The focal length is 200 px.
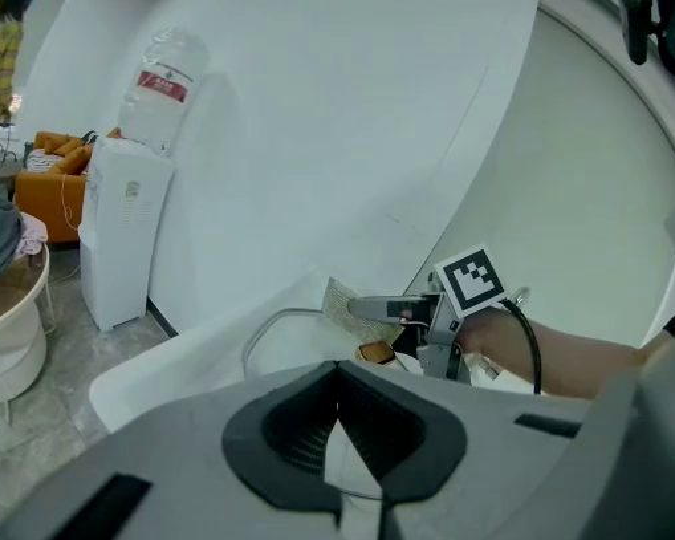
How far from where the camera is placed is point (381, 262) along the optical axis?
53.3 cm

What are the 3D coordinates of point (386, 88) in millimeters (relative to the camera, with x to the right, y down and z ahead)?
(145, -523, 449)

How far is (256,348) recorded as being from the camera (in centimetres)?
23.8

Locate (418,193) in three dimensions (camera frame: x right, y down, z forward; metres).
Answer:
(0.210, -0.198, 0.480)

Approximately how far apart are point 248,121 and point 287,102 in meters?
0.159

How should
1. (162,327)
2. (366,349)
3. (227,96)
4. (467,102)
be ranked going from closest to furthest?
1. (366,349)
2. (467,102)
3. (227,96)
4. (162,327)

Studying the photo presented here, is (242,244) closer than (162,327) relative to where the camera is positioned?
Yes

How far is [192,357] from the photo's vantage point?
159 millimetres

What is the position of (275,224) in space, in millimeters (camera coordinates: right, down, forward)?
(-196, -142, 605)

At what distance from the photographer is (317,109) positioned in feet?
1.678

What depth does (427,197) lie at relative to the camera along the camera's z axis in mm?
476

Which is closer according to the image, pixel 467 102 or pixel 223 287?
pixel 467 102

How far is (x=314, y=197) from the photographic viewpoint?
0.556 meters

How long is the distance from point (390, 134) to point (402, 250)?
0.318 meters

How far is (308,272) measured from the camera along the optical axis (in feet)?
1.608

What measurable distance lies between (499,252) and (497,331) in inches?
22.05

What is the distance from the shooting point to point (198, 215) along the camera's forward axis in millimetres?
694

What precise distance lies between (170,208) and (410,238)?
1010mm

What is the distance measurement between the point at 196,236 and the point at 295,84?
0.682 m

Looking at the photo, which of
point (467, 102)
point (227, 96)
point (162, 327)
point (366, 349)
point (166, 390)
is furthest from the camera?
point (162, 327)

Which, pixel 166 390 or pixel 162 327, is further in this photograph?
pixel 162 327

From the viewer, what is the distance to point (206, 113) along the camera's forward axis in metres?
0.617

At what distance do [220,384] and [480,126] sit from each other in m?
0.746
